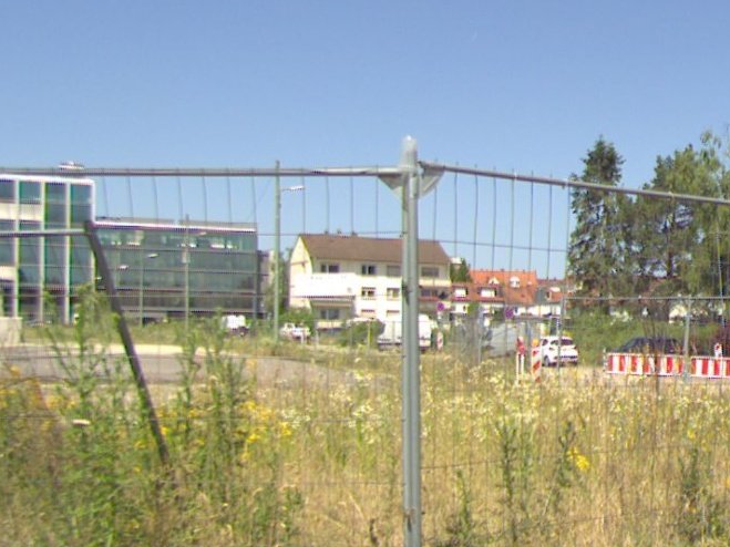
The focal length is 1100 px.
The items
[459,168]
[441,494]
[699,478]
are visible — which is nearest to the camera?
[459,168]

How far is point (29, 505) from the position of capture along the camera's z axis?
471 cm

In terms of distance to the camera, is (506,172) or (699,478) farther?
(699,478)

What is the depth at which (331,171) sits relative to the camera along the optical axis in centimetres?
436

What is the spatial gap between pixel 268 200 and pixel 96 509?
1983 inches

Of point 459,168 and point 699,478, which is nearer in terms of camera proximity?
point 459,168

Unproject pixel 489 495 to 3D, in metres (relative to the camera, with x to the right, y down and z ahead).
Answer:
(0.60, 1.03, 5.26)

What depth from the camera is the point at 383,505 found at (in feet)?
18.6

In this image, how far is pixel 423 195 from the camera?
4.51 m

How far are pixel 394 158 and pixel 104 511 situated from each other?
1984mm

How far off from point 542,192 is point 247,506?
1891 mm

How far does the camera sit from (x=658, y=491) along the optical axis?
5.49 metres

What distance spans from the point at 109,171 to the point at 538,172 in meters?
1.73

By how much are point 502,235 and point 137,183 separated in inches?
57.2

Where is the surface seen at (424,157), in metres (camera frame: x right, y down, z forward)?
(0.25, -0.45, 4.52)

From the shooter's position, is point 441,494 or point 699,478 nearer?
point 699,478

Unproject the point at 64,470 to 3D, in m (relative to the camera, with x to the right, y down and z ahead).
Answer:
(-1.27, 0.84, 5.20)

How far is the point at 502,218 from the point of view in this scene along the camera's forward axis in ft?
15.6

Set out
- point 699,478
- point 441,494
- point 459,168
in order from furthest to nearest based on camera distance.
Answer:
point 441,494 → point 699,478 → point 459,168

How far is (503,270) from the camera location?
4.71 metres

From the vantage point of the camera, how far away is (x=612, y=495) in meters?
5.65

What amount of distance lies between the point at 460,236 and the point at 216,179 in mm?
985

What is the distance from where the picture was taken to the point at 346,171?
4349mm
